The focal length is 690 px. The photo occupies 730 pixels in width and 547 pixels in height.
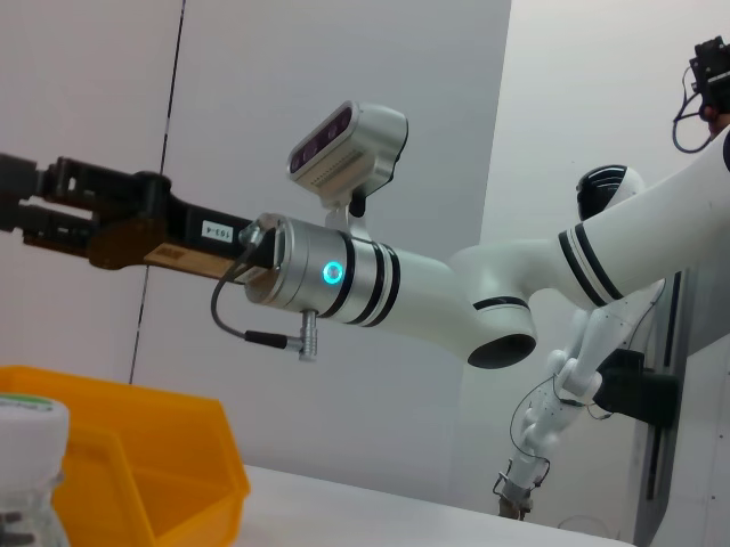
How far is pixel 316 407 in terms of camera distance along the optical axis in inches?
32.36

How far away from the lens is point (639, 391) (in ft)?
6.232

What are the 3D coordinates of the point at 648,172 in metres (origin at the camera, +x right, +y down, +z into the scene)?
(0.929, -0.333, 2.239)

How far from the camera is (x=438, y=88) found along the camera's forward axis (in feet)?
2.685

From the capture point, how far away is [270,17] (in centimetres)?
84.3

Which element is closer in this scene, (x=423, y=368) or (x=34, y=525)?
(x=34, y=525)

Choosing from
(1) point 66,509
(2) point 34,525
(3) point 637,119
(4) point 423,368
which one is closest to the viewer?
(2) point 34,525

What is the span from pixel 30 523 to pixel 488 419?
224.3cm

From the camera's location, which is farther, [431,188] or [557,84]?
[557,84]

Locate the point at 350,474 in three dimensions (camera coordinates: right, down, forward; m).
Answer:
(-0.008, 0.231, 0.810)

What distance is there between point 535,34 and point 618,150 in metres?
0.469

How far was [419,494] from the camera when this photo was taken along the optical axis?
0.800 m

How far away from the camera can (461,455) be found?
2306mm

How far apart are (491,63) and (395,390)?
398 mm

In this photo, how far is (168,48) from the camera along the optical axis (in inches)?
33.08

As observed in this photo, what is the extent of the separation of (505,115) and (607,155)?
34.8cm

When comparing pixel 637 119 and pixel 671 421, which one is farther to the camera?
pixel 637 119

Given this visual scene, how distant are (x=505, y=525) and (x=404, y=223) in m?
0.347

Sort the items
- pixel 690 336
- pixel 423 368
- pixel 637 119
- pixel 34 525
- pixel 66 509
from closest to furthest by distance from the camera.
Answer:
pixel 34 525 < pixel 66 509 < pixel 423 368 < pixel 690 336 < pixel 637 119

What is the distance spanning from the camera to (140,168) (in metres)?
0.833

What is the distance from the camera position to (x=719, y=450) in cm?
179.9

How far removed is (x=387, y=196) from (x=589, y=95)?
167.9cm

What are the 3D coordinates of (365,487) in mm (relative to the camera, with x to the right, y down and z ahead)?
(9, 244, 806)
